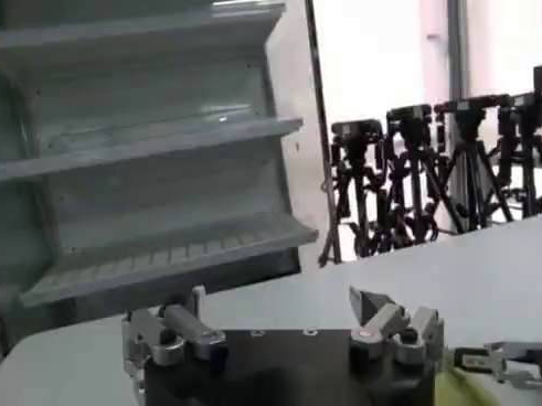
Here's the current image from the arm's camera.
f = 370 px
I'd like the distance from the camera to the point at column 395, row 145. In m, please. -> 1.500 meters.
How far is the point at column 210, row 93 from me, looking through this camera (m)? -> 1.425 meters.
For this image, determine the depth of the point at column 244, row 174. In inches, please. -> 58.3 inches.
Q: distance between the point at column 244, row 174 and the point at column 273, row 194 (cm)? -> 14.6 centimeters.
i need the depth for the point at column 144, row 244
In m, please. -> 1.318 meters.
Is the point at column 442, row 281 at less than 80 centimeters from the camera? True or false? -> True.
